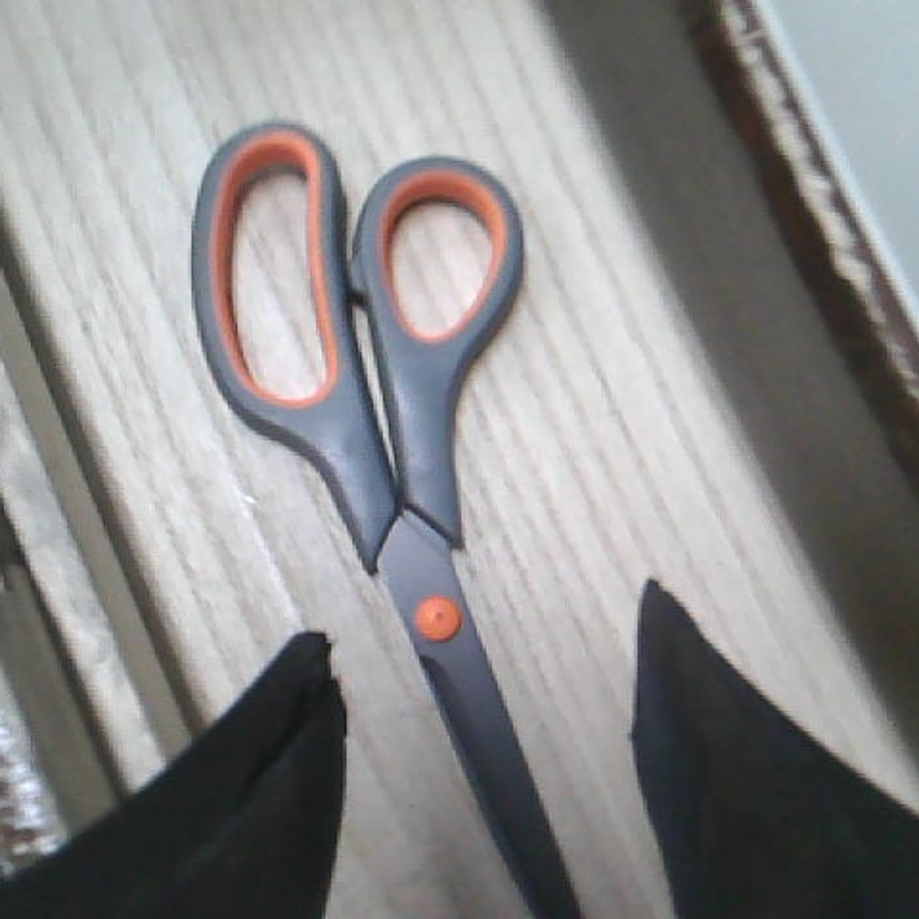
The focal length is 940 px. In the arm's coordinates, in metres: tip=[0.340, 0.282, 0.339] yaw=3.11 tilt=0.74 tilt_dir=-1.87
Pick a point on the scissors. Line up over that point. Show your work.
Scissors: pixel (399, 508)
Where the gripper would land: (395, 737)
Gap right in the image ~ -0.001 m
Gap up in the image ~ 0.049 m
Image right, in the arm's axes = (cos(yaw), sin(yaw)) = (cos(3.11), sin(3.11)) = (-1.000, 0.032)
Image up, in the arm's axes = (-sin(yaw), cos(yaw)) = (-0.032, -1.000)
Move = gap right * image right + gap up * image up = -0.001 * (-1.000, 0.032) + 0.049 * (-0.032, -1.000) = (-0.001, -0.049) m
New position = tip + move = (0.340, 0.282) + (-0.001, -0.049) = (0.339, 0.233) m
Distance to move = sqrt((-0.001)**2 + (-0.049)**2) = 0.049 m
Lined up to begin with (within 0.02 m)? 0.049 >= 0.02, so no
